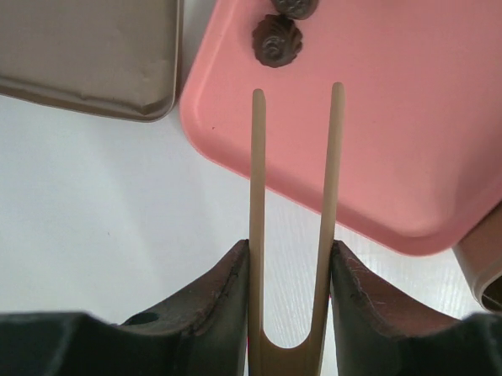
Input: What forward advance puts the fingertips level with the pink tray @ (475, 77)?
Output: 0.12 meters.
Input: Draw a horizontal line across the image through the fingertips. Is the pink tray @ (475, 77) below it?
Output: No.
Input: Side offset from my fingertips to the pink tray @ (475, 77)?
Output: Right: 0.11 meters.
